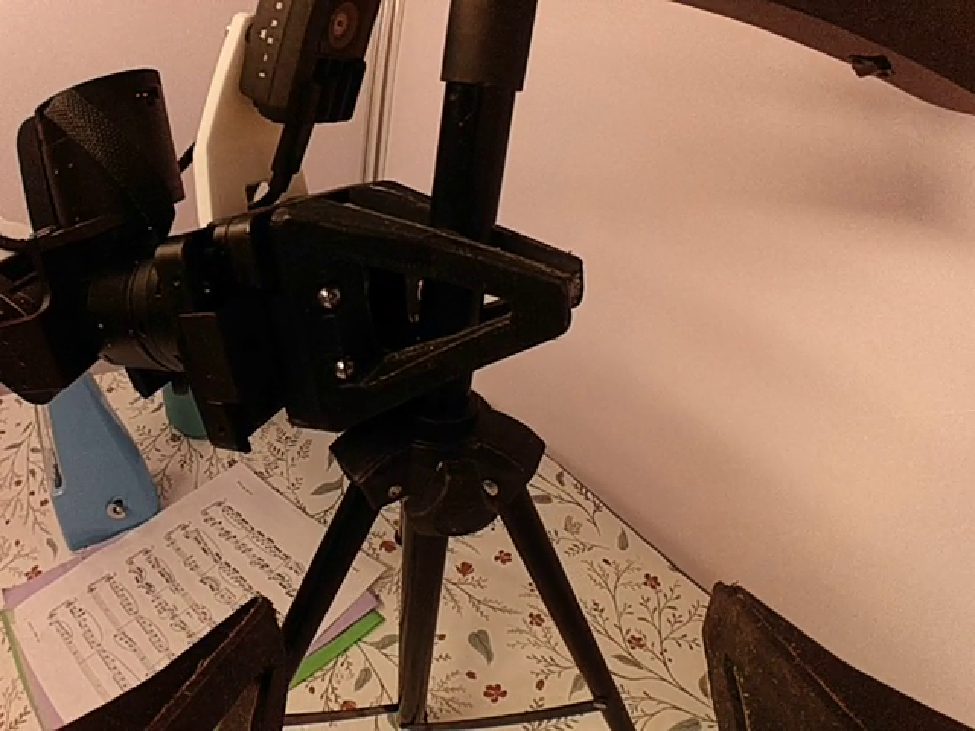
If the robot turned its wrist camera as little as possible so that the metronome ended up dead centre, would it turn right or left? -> left
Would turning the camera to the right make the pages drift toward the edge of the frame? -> yes
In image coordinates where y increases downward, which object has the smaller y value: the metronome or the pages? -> the metronome
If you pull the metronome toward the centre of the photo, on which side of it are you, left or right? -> right
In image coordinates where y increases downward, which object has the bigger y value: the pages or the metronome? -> the pages
